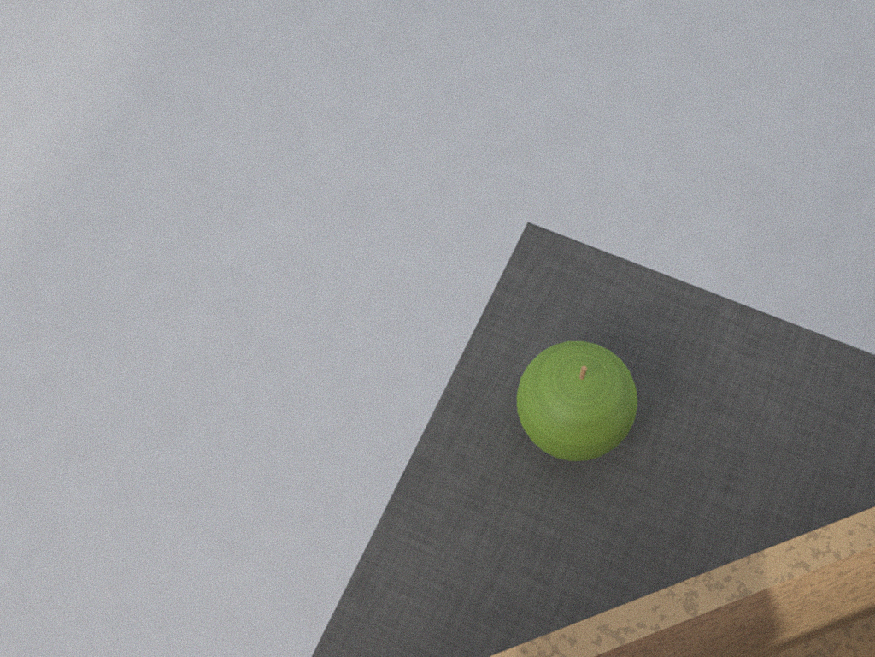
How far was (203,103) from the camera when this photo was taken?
5.381 ft

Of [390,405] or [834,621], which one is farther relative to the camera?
[390,405]

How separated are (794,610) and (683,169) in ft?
3.637

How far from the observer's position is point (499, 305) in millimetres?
721

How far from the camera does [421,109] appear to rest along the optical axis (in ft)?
5.367

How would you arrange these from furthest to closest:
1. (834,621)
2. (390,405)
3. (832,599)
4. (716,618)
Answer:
(390,405)
(834,621)
(832,599)
(716,618)

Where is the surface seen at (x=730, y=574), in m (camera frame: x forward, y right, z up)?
(0.478, 0.106, -0.089)

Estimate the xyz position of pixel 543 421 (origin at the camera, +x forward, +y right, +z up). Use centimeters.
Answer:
(64.4, 5.1, -4.5)

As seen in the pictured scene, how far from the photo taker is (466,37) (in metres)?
1.688

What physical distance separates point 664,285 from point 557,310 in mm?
61

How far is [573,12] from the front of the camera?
5.599 feet

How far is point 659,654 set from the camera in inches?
20.07

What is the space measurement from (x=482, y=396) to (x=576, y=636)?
0.241 m

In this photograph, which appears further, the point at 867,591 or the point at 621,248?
the point at 621,248

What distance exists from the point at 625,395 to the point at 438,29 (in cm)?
113.1

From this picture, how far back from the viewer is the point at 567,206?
157.1 cm

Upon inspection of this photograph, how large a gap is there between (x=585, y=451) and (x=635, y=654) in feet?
0.550

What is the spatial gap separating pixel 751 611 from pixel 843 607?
101 millimetres

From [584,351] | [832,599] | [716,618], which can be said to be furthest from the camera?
[584,351]

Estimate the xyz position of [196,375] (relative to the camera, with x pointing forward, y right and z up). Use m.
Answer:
(1.470, -0.267, -0.052)

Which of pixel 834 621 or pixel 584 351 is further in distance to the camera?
pixel 584 351

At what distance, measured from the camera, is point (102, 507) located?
1.400m

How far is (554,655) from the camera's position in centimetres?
46.5
